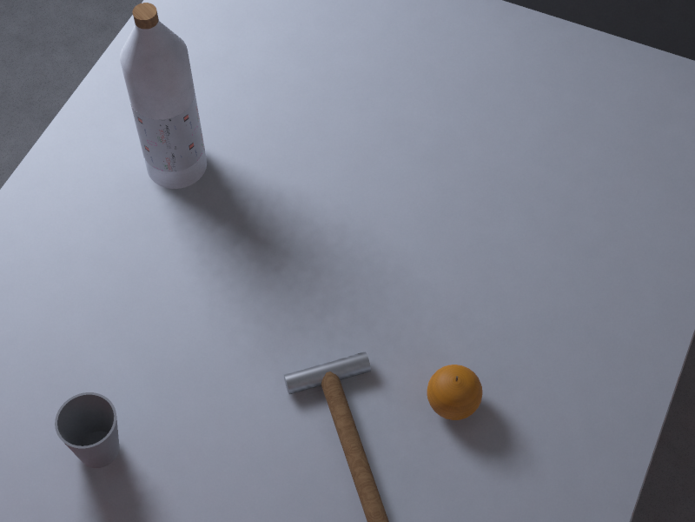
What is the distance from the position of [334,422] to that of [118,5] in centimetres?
184.0

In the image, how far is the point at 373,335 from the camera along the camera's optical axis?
1564 millimetres

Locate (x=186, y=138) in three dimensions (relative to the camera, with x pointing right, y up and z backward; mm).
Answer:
(-221, 168, -1617)

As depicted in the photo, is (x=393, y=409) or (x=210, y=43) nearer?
(x=393, y=409)

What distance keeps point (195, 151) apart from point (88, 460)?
464 mm

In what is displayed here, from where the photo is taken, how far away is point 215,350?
5.098ft

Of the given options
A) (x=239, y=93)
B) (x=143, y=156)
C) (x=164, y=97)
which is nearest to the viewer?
(x=164, y=97)

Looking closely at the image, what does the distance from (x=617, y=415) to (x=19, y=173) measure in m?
0.908

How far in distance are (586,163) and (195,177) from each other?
56.8 centimetres

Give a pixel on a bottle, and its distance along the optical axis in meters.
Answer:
(163, 101), 1.537 meters

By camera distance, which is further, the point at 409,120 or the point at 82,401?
the point at 409,120

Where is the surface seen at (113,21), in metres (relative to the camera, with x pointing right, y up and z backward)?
(-0.592, 0.605, -2.976)

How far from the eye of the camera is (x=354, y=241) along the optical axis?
1.645 metres

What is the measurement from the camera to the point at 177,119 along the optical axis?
1.576m

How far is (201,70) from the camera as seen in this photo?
1.818 m

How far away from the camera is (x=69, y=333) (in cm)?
156.9

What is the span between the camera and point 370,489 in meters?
1.421

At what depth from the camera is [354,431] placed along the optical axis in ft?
4.803
